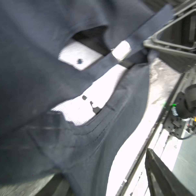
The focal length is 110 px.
**left/right distance from the fingertips to the strap at (147,29)
Use cm. Return JSON. Count right as positive.**
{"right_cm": 4.0}

**tcp to the strap at (147,29) along the approach axis, how far
Use cm. Return JSON.**
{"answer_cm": 9.2}

